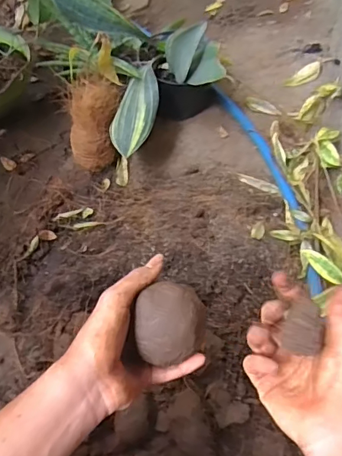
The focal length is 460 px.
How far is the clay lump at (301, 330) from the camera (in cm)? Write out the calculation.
Endpoints: (301, 297), (301, 355)
Physical span ≈ 4.7 cm
Apparent span = 355 − 297 = 58 px
Distance from the camera = focal length × physical span ÷ apparent span = 460 × 4.7 ÷ 58 = 37.3 cm
